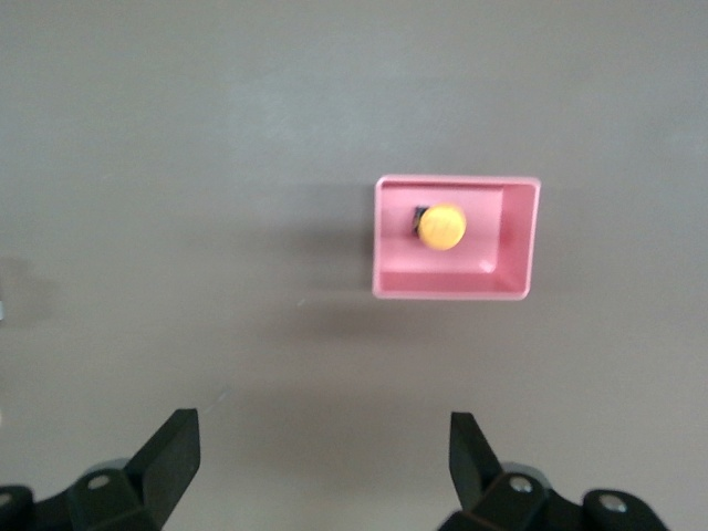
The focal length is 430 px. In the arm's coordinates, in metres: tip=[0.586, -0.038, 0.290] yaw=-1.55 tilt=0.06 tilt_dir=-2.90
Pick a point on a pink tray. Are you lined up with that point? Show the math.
Pink tray: at (488, 266)
Spot straight below the gripper: (340, 273)
Gap right in the image: about 0.159 m
Gap up in the image: about 0.007 m
Image right, in the arm's axes = (cos(yaw), sin(yaw)) = (cos(-1.55), sin(-1.55)) = (0.021, -1.000)
Image up, in the arm's axes = (-sin(yaw), cos(yaw)) = (1.000, 0.021)
Move = gap right * image right + gap up * image up = 0.159 * (0.021, -1.000) + 0.007 * (1.000, 0.021) = (0.010, -0.159) m
Goal = tip + move = (0.586, -0.038) + (0.010, -0.159) = (0.596, -0.197) m
Length of the move = sqrt(0.010^2 + (-0.159)^2) = 0.159 m
Lined up (within 0.02 m)? 0.159 >= 0.02, so no
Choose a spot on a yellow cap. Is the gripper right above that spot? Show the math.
Yellow cap: at (440, 224)
Spot straight below the gripper: (340, 273)
Gap right in the image: about 0.088 m
Gap up in the image: about 0.059 m
Image right, in the arm's axes = (cos(yaw), sin(yaw)) = (cos(-1.55), sin(-1.55)) = (0.021, -1.000)
Image up, in the arm's axes = (-sin(yaw), cos(yaw)) = (1.000, 0.021)
Move = gap right * image right + gap up * image up = 0.088 * (0.021, -1.000) + 0.059 * (1.000, 0.021) = (0.061, -0.087) m
Goal = tip + move = (0.586, -0.038) + (0.061, -0.087) = (0.647, -0.125) m
Length of the move = sqrt(0.061^2 + (-0.087)^2) = 0.106 m
Lined up (within 0.02 m)? 0.106 >= 0.02, so no
